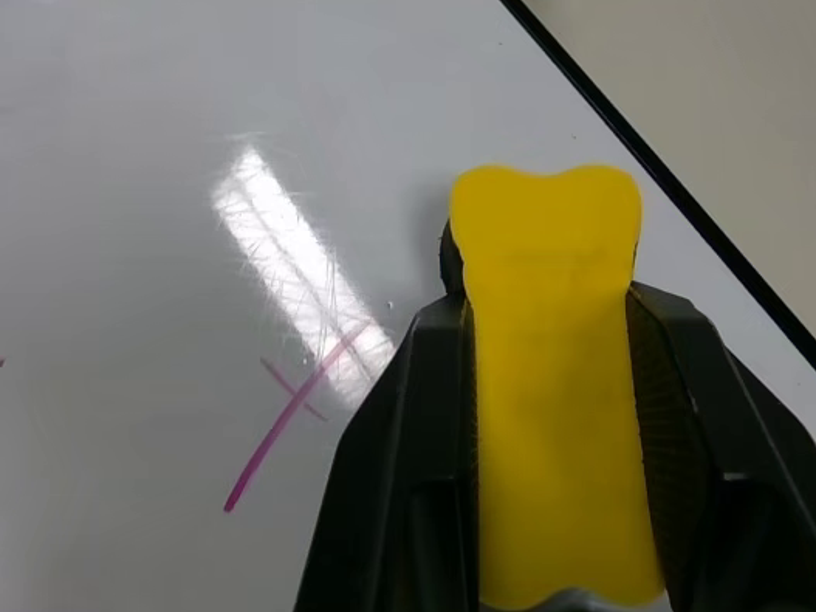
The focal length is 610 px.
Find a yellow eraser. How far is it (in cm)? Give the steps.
Location: (553, 395)
Edge pixels: (544, 175), (567, 588)
Size in pixels = sqrt((567 - 544)^2 + (588 - 175)^2) = 414 px
Real size ≈ 6.1 cm
Depth = focal length * real size / size in pixels = 610 * 6.1 / 414 = 9.0 cm
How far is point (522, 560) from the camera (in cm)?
7.7
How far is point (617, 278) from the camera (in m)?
0.096
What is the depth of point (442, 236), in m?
0.107
